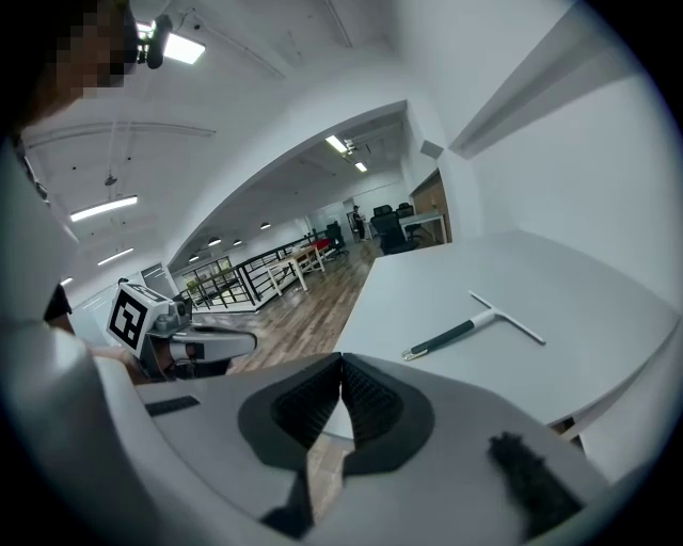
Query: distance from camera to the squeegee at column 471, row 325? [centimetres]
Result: From the viewpoint of this photo, the squeegee at column 471, row 325 is 28.5 cm away.
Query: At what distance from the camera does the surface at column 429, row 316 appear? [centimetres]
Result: Measured from the camera, the surface at column 429, row 316 is 40.2 cm away.
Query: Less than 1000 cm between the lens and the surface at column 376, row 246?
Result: Yes
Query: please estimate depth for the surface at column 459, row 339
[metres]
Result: The camera is separated from the surface at column 459, row 339 by 0.293 m.
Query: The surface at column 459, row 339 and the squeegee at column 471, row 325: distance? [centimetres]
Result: The direct distance between the surface at column 459, row 339 and the squeegee at column 471, row 325 works out to 3.9 cm.
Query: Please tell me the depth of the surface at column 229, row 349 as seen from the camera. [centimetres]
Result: Seen from the camera, the surface at column 229, row 349 lies at a depth of 16.6 cm.
